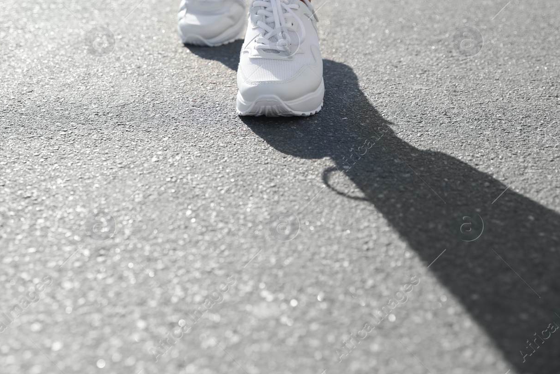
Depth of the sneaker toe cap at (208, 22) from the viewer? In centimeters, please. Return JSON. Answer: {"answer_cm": 124.2}
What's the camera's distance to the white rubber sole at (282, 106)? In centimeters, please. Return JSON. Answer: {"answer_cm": 103.9}
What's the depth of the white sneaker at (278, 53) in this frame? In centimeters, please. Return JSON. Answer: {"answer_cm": 106.4}
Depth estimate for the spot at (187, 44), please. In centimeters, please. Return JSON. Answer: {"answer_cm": 126.9}
